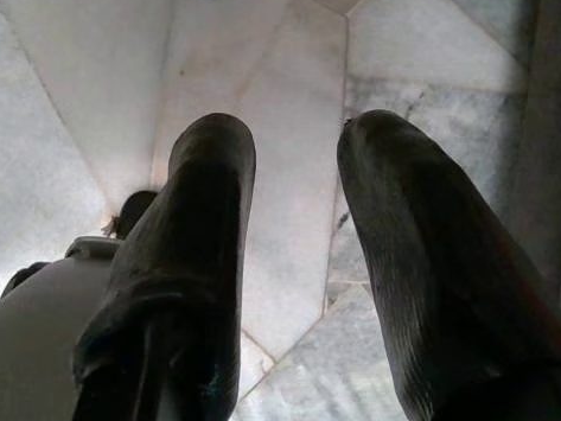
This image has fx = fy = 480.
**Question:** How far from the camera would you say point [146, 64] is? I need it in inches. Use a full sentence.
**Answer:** The distance from the camera to point [146, 64] is 23.8 in.

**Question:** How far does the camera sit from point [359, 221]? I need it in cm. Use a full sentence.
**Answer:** Point [359, 221] sits 9.1 cm from the camera.

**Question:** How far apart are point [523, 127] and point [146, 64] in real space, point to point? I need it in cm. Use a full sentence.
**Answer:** A string stretched from point [523, 127] to point [146, 64] would measure 50.3 cm.

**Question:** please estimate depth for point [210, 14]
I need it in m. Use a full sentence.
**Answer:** In this image, the depth of point [210, 14] is roughly 0.615 m.

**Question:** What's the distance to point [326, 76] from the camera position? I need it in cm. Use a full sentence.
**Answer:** The estimated depth of point [326, 76] from the camera is 64.9 cm.

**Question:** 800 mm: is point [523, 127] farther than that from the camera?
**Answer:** no

